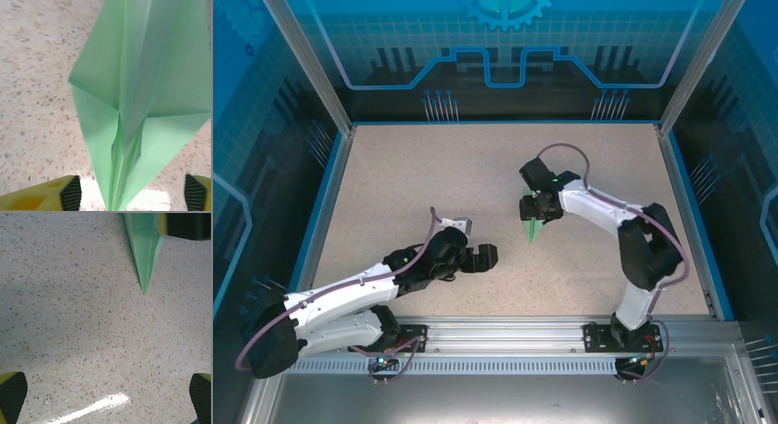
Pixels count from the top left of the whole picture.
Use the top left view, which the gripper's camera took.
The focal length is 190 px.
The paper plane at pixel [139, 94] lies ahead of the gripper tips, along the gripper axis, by 2.6 inches.
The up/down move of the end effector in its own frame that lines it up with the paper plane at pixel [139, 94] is 0.9 inches up.
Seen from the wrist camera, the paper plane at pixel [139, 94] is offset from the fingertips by 0.2 inches to the right.
